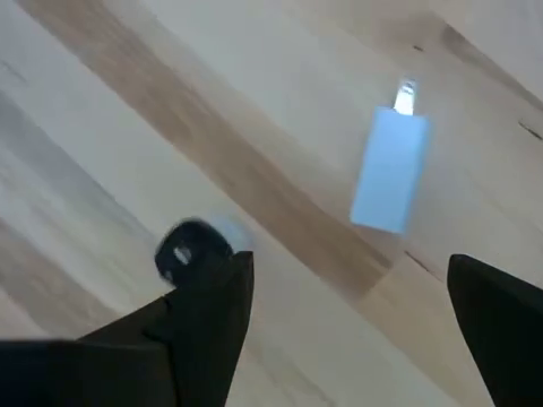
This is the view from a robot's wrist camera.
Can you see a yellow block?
no
